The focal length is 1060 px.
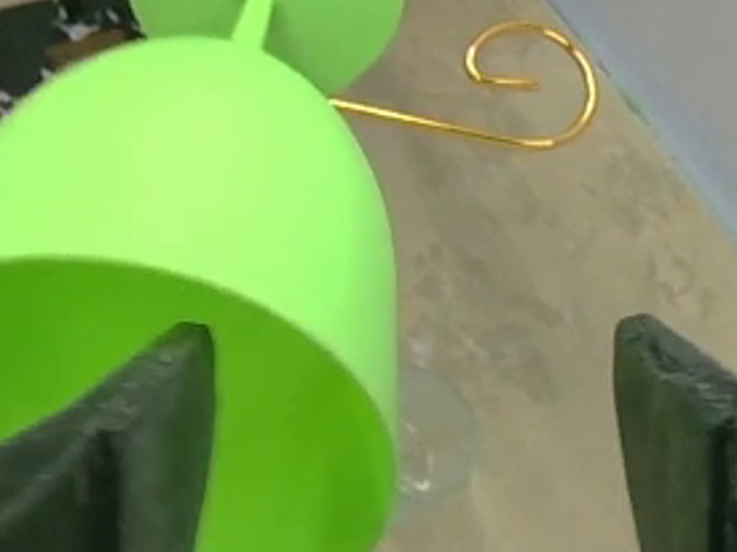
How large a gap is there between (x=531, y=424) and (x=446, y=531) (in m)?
0.086

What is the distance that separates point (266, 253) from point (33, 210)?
3.2 centimetres

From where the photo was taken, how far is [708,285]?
0.712 m

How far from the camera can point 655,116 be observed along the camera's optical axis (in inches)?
29.98

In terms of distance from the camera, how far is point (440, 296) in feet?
2.206

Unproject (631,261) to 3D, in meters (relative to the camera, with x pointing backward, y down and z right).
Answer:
(-0.709, -0.010, 0.179)

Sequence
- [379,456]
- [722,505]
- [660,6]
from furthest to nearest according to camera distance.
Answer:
[660,6] > [379,456] > [722,505]

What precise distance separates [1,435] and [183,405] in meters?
0.066

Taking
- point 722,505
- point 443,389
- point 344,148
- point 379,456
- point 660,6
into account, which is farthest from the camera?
point 660,6

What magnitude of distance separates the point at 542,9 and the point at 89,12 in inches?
13.11

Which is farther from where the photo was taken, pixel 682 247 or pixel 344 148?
pixel 682 247

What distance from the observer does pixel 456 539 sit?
610 millimetres

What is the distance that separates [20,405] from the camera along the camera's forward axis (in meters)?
0.182

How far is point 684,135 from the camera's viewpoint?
75.0 cm

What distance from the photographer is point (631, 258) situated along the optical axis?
2.330 feet

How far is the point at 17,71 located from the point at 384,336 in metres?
0.568

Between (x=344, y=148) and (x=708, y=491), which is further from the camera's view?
(x=344, y=148)

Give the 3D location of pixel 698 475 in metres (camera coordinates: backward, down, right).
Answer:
(-0.102, 0.019, 0.032)

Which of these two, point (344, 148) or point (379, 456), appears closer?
point (379, 456)

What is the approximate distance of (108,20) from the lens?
69.0 cm

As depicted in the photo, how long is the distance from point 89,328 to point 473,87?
0.590 m

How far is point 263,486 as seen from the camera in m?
0.178

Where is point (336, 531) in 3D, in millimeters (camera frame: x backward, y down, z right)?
(-169, 40, -5)
